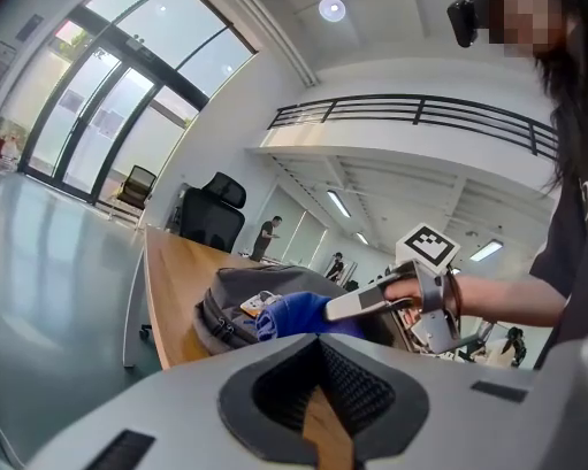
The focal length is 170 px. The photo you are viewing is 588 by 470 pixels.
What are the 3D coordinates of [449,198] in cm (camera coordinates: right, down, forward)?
(218.2, -57.1, 189.4)

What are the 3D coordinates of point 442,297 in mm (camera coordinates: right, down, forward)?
(158, 66, 140)

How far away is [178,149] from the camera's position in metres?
2.87

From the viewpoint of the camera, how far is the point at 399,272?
17.9 cm

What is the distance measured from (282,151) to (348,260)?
3.59 meters

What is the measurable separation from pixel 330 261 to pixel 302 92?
4.76 m

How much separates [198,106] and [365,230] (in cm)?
510.9

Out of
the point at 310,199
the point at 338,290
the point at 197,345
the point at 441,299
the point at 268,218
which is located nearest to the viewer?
the point at 441,299

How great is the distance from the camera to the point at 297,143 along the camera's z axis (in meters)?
2.65

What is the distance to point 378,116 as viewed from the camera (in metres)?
2.16

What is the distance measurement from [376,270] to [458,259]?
227.0 centimetres

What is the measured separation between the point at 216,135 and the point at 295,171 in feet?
6.48

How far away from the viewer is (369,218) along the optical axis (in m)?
4.53

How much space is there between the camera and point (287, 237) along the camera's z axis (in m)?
5.27

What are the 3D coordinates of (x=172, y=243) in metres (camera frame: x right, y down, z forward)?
(-0.476, 0.025, 0.618)

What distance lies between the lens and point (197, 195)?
3.575 feet

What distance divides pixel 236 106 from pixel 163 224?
110.51 inches

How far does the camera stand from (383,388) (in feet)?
0.17

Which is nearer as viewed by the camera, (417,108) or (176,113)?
(417,108)

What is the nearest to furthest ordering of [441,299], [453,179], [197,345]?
[441,299] < [197,345] < [453,179]

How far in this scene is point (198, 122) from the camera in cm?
291.5

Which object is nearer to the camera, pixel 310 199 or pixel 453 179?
pixel 453 179

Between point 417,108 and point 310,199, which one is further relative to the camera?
point 310,199
